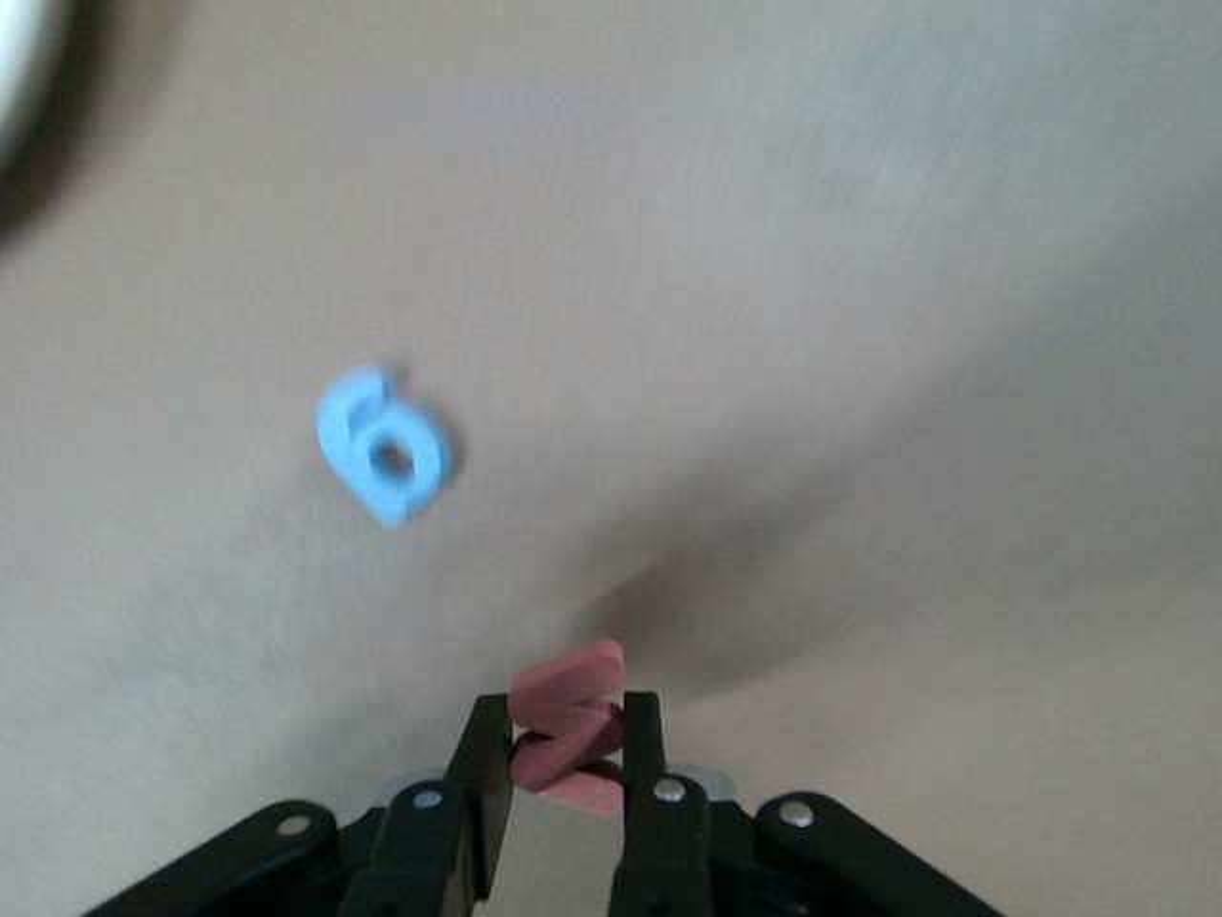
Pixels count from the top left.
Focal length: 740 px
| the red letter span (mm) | 29 |
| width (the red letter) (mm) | 21 |
